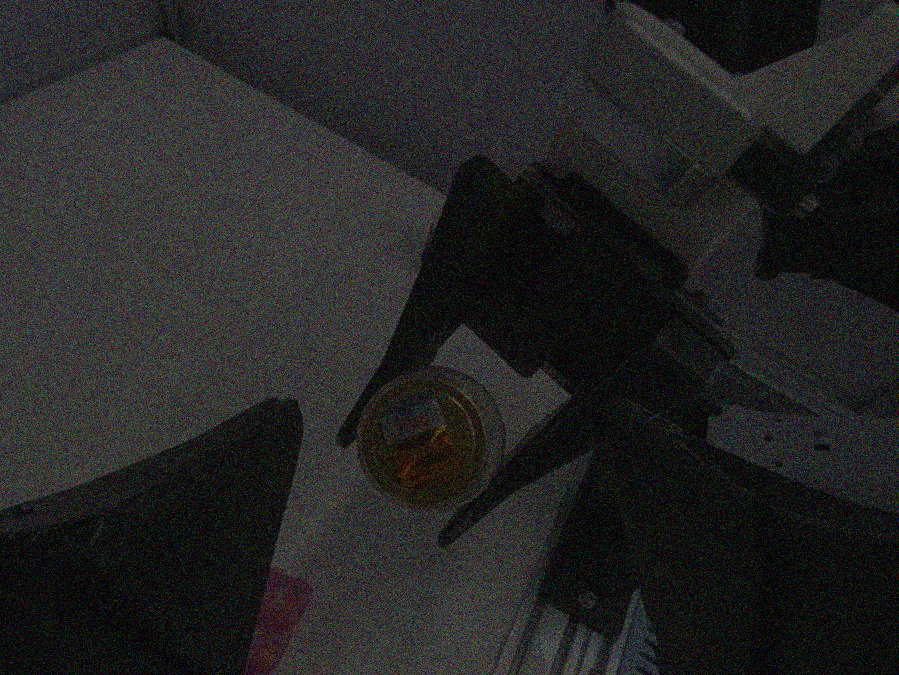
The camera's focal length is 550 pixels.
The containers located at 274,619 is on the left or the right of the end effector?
left
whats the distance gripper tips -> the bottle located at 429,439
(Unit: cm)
1.6 centimetres
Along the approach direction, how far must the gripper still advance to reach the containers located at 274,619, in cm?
0.8 centimetres
